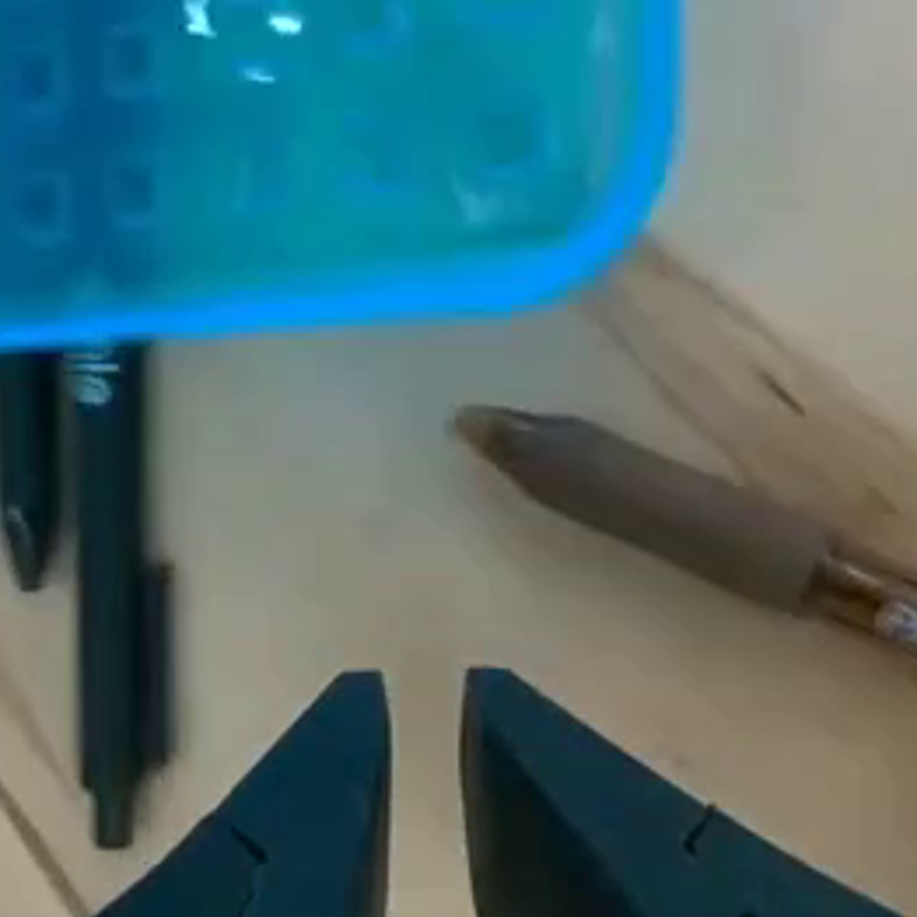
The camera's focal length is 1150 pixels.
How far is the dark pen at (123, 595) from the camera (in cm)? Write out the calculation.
Actual size ~ 1.3 cm
Edge pixels: (78, 597), (165, 595)
Size in the image = sqrt((165 - 78)**2 + (597 - 595)**2) = 87 px
Depth = focal length * actual size / size in the image = 1150 * 1.3 / 87 = 17.2 cm
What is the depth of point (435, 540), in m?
0.147
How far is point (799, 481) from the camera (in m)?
0.128
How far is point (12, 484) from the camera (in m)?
0.170
